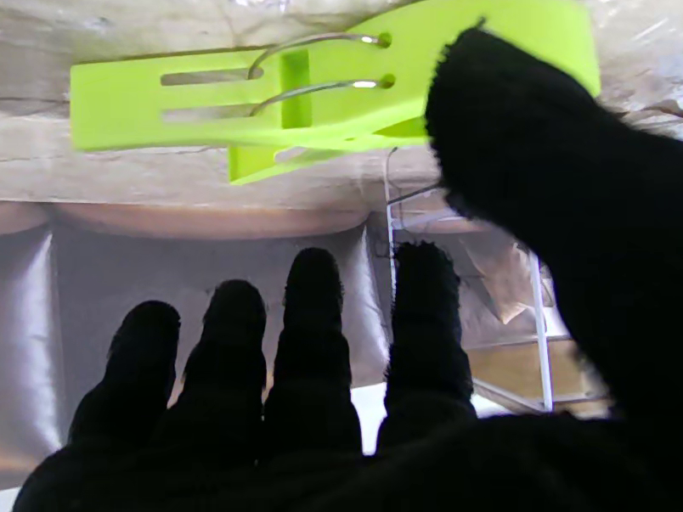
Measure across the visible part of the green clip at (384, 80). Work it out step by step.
Actual size ~ 15.5 cm
Endpoints: (73, 140), (592, 41)
Apparent size = sqrt((592 - 73)**2 + (140 - 41)**2) = 528 px
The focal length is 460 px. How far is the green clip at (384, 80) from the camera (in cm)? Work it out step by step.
Distance from the camera = focal length * actual size / apparent size = 460 * 15.5 / 528 = 13.5 cm
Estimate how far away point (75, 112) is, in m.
0.15
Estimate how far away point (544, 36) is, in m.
0.12
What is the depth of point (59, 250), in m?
0.42
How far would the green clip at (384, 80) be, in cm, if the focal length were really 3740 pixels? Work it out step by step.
Distance from the camera = focal length * actual size / apparent size = 3740 * 15.5 / 528 = 109.8 cm
